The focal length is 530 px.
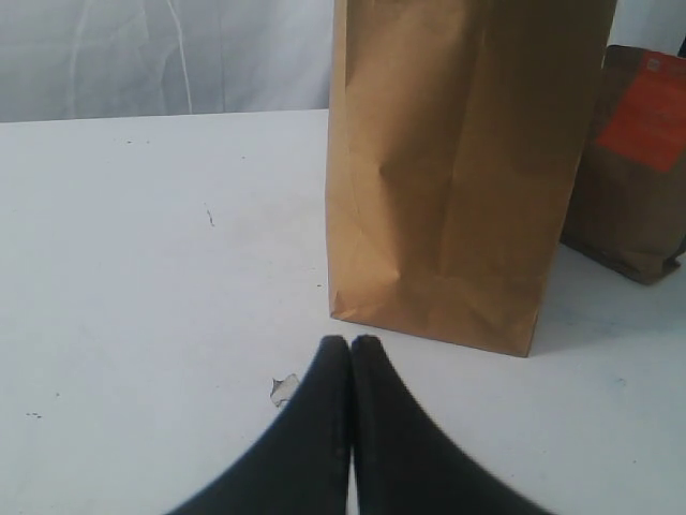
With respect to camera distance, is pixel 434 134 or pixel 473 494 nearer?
pixel 473 494

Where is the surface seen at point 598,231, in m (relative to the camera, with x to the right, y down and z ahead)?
(0.221, -0.002, 0.457)

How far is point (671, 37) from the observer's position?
807 mm

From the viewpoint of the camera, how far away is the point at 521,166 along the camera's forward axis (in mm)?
283

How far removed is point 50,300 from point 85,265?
45 mm

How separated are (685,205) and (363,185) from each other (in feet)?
0.87

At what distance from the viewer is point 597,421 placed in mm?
318

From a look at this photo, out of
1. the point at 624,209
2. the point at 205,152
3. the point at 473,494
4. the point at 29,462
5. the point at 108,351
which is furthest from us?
the point at 205,152

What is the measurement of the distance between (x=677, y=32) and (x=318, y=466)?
95.6 cm

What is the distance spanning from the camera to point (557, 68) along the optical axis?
0.25 meters

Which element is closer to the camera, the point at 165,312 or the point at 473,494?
the point at 473,494

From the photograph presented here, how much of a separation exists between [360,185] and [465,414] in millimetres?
149

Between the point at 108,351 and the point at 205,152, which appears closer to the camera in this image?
the point at 108,351

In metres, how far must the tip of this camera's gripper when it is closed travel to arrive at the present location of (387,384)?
0.03

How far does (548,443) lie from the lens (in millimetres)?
301

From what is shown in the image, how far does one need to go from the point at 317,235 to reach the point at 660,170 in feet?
0.91

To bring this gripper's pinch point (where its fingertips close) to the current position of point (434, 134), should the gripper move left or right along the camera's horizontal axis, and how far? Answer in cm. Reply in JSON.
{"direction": "right", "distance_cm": 4.7}

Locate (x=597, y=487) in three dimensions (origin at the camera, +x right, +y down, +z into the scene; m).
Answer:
(0.134, 0.133, 0.279)

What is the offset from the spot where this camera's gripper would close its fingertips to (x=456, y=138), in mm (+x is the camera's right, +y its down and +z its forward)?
(58, -81, 157)

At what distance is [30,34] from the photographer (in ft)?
2.13

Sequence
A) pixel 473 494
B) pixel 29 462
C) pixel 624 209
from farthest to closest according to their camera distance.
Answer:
pixel 624 209
pixel 29 462
pixel 473 494

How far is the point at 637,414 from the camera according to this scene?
325mm

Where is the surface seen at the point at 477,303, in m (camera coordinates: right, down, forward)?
(0.087, 0.044, 0.339)

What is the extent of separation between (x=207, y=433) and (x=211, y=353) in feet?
0.20

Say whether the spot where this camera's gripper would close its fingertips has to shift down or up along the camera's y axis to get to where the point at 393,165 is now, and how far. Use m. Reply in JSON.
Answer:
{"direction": "up", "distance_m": 0.069}

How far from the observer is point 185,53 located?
71.4cm

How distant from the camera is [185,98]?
2.444 ft
